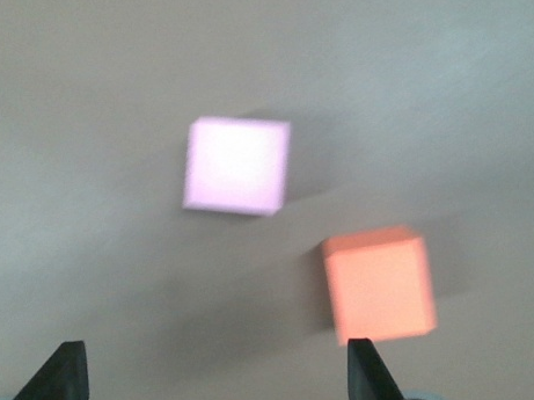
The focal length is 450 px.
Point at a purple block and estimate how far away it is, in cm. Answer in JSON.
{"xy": [236, 158], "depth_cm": 30.2}
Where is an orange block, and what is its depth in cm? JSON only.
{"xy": [378, 268], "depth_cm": 29.6}
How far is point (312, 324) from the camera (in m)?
0.36
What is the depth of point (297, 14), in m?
0.35
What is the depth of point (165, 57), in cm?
36.7
